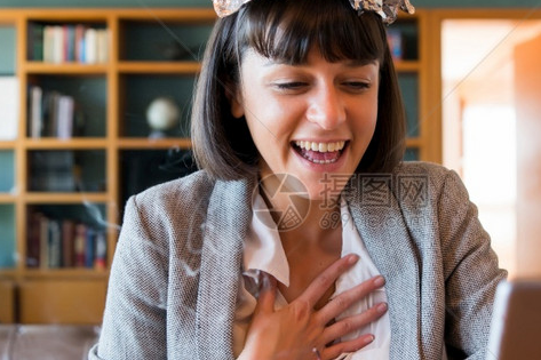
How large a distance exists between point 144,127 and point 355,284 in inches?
29.6

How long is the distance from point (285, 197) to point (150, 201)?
0.17 m

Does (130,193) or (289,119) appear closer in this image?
(289,119)

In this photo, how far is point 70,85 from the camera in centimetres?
371

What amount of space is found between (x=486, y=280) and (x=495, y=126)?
14.2 inches

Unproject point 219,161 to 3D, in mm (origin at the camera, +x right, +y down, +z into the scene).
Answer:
(-60, -21, 999)

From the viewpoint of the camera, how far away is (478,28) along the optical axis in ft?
3.30

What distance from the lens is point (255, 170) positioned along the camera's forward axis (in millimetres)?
1016

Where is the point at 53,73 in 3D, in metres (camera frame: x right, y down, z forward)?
(-0.91, -0.45, 3.63)

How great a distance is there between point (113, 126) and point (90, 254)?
1816 millimetres

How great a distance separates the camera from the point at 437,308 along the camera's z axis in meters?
0.92

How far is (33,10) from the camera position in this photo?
4.61 metres

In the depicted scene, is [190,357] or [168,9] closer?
[190,357]

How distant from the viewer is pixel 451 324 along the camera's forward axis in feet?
3.17

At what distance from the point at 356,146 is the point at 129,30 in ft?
12.3

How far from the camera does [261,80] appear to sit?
89 centimetres

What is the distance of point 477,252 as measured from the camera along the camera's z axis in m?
0.95

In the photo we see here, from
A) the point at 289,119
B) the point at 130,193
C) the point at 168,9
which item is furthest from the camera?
the point at 168,9

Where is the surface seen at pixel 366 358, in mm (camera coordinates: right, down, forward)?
(107, 198, 921)

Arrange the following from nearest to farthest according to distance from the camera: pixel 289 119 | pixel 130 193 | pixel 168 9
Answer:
pixel 289 119 → pixel 130 193 → pixel 168 9

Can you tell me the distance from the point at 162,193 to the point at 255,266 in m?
0.13

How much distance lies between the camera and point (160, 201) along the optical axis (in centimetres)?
95
